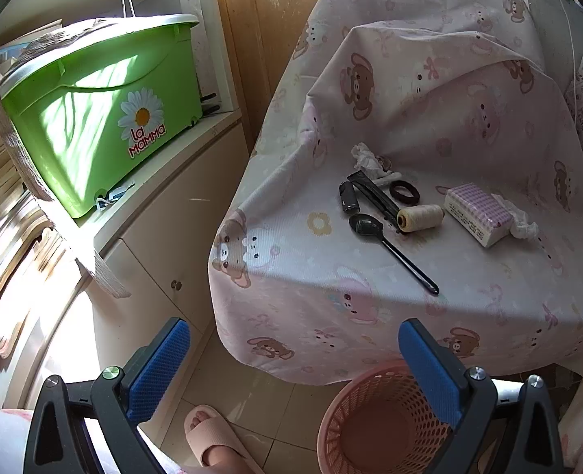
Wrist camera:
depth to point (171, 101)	41.3 cm.
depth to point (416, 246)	21.5 cm.
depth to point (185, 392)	50.0 cm.
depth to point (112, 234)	29.8 cm.
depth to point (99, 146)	28.7 cm.
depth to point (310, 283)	20.3 cm.
